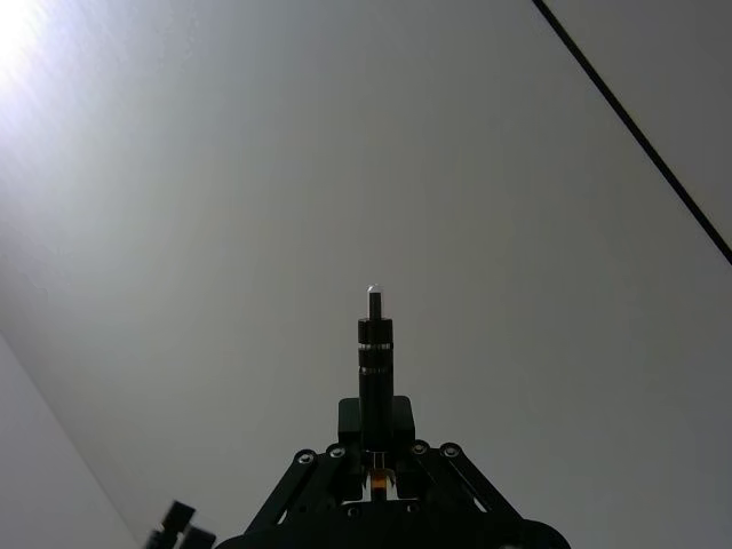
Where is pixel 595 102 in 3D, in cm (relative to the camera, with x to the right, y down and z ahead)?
(13.9, -10.3, 26.7)

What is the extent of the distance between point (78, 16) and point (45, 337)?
1.758ft

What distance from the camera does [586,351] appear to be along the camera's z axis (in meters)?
0.317

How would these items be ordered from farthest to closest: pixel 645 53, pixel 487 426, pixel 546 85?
pixel 487 426, pixel 546 85, pixel 645 53

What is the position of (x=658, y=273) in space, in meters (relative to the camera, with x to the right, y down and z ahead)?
(0.184, -0.001, 0.279)

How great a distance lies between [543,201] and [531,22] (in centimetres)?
11.0

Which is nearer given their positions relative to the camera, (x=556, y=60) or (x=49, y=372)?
(x=556, y=60)

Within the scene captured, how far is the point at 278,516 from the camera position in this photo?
121 millimetres

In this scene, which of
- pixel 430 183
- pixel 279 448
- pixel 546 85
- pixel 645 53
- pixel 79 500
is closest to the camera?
pixel 645 53

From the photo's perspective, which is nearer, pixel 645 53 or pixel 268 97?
pixel 645 53

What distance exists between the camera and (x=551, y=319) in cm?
32.2

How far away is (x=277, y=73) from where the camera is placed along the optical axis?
1.231 ft

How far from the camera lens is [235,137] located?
0.422 metres

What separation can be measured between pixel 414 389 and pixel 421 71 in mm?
262

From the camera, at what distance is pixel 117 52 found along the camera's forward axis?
0.466 metres

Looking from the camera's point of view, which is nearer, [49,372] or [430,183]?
[430,183]

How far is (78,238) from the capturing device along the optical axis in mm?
613

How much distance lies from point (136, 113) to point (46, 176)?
22.8cm

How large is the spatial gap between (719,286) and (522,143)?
5.73 inches

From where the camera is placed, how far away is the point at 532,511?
1.251ft

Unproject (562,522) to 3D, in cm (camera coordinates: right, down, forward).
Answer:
(16.4, 20.5, 36.9)

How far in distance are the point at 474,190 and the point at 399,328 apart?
0.138m

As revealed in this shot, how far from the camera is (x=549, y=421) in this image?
0.348m
